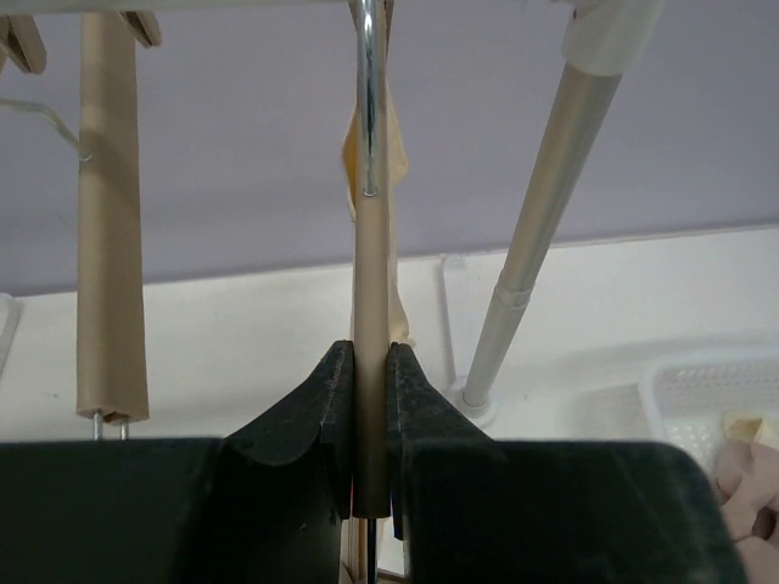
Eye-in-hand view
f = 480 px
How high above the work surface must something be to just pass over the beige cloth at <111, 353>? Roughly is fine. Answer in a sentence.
Its top is 40 centimeters up.
